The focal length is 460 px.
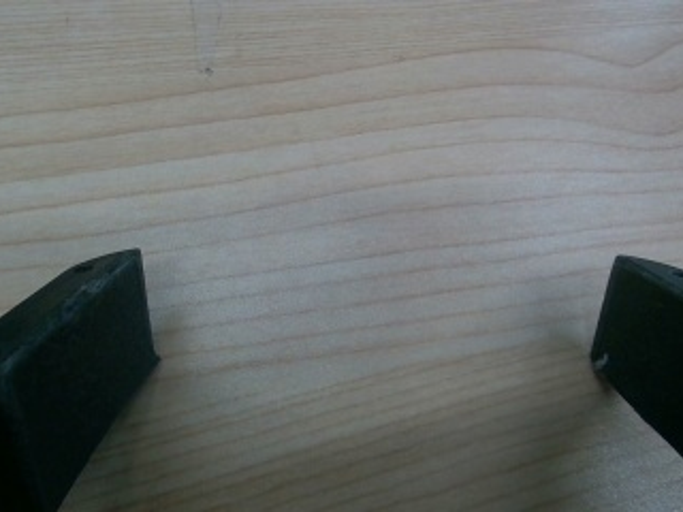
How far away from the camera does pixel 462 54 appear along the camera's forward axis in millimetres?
132

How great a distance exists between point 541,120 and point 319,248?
2.73 inches

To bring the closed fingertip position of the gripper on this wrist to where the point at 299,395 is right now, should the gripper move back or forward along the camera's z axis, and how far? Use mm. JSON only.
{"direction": "back", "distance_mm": 21}

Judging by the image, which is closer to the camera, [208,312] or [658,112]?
[208,312]

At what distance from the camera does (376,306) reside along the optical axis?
100mm

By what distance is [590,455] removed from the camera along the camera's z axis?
90 millimetres

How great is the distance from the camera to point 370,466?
0.285 feet

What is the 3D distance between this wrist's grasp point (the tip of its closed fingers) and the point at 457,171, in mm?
35

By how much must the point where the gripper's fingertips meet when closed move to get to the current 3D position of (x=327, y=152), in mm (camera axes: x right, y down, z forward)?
(-11, -32, 3)

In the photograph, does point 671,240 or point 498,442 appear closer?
point 498,442

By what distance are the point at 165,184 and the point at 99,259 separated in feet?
0.120

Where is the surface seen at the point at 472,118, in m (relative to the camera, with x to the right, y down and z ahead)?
(0.034, -0.036, 0.122)

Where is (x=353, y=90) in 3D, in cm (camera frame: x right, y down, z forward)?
(0.3, -4.5, 12.5)

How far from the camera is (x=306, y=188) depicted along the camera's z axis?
111 millimetres

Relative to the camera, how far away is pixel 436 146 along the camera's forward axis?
4.65 inches

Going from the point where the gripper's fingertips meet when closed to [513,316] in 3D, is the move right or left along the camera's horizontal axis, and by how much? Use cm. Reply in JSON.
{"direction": "right", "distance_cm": 3.0}

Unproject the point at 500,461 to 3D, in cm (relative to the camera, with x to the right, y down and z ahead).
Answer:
(3.0, 3.9, 8.8)

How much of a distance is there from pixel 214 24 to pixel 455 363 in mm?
115

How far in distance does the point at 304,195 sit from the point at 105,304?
54 millimetres

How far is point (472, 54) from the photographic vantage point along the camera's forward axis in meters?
0.132

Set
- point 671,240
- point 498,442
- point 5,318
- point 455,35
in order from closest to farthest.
point 5,318 → point 498,442 → point 671,240 → point 455,35

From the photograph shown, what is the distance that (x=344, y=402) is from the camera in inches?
3.60

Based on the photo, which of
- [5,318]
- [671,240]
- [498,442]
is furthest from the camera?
[671,240]

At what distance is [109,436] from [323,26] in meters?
0.119

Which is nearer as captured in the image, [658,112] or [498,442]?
[498,442]

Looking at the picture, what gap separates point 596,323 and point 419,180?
0.165 ft

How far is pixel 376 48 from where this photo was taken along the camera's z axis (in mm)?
131
